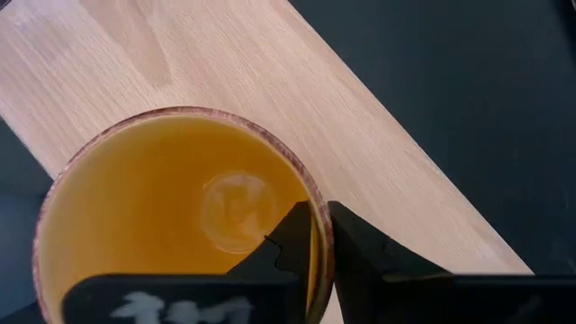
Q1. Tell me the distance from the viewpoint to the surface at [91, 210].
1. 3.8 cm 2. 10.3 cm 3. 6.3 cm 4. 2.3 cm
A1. 2. 10.3 cm

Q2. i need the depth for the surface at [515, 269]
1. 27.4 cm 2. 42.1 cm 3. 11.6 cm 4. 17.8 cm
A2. 4. 17.8 cm

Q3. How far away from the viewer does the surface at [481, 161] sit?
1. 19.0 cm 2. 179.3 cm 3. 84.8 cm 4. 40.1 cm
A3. 1. 19.0 cm

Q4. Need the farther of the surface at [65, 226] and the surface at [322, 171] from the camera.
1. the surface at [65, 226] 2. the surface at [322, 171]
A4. 2. the surface at [322, 171]

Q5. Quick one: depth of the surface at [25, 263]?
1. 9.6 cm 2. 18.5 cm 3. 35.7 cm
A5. 2. 18.5 cm

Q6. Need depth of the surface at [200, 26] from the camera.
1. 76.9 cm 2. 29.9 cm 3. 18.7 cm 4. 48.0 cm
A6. 3. 18.7 cm

